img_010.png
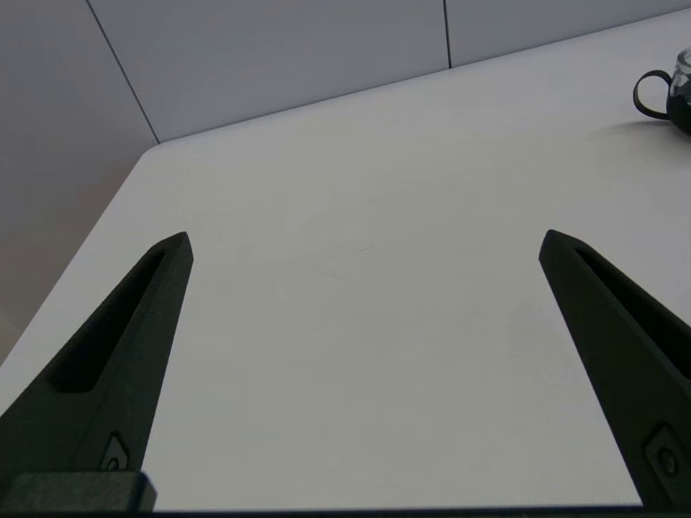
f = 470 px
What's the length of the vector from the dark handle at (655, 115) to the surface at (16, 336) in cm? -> about 107.2 cm
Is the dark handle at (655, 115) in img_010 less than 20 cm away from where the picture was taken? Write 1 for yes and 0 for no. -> 0
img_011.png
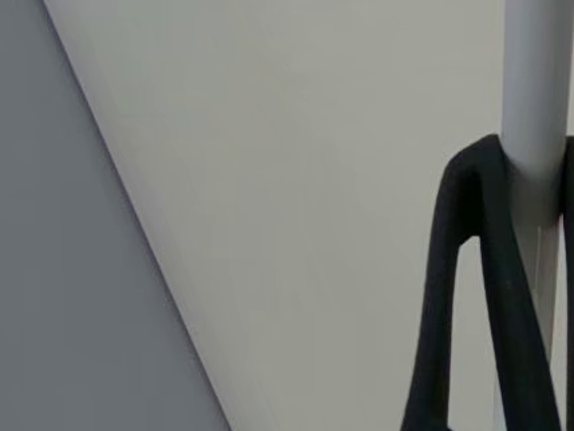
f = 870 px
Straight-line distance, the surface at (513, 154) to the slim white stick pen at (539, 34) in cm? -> about 1.7 cm
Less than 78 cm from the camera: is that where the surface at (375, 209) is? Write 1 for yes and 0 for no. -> 1
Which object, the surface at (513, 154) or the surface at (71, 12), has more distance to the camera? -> the surface at (71, 12)
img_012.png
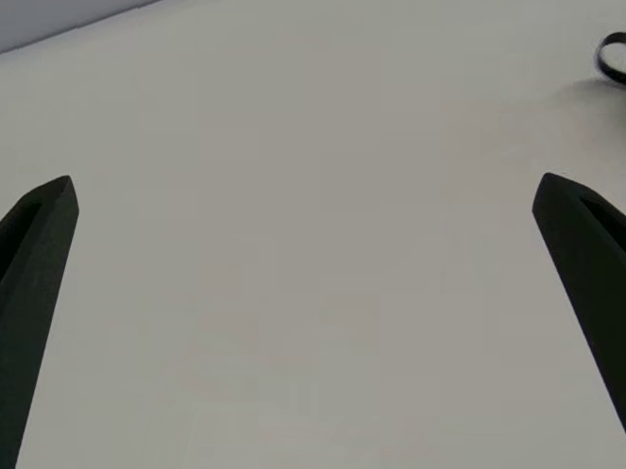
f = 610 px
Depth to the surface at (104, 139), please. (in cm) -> about 49.0 cm
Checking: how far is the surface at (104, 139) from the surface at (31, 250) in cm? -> about 42.3 cm
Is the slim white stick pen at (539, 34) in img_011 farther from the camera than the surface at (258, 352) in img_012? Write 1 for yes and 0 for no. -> 0
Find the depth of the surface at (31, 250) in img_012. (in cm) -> about 9.5 cm
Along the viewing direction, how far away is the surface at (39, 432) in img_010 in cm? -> about 6.6 cm
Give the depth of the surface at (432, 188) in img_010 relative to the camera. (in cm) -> about 38.2 cm
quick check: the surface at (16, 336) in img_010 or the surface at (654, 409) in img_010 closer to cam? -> the surface at (654, 409) in img_010
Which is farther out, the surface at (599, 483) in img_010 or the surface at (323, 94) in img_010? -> the surface at (323, 94) in img_010
